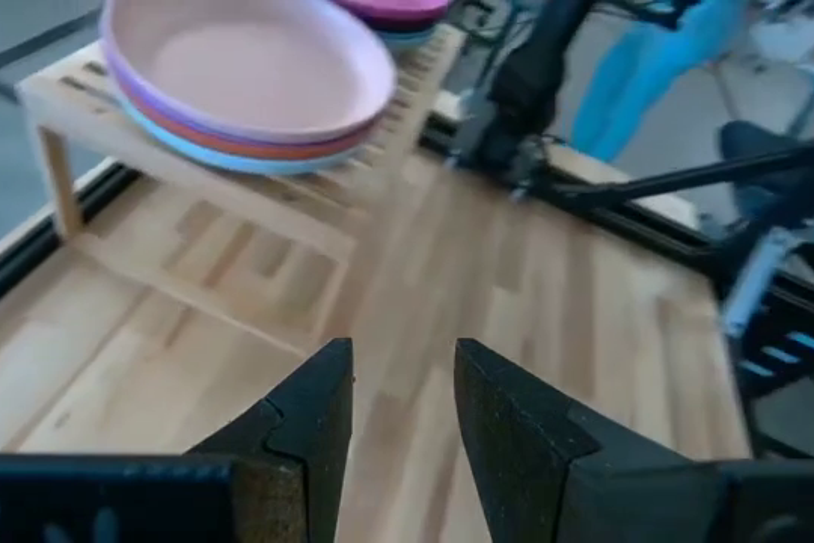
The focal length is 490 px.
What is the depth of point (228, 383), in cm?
41.6
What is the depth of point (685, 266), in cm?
72.2
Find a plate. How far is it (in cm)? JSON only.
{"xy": [267, 70], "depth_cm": 36.3}
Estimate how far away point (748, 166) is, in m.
0.603
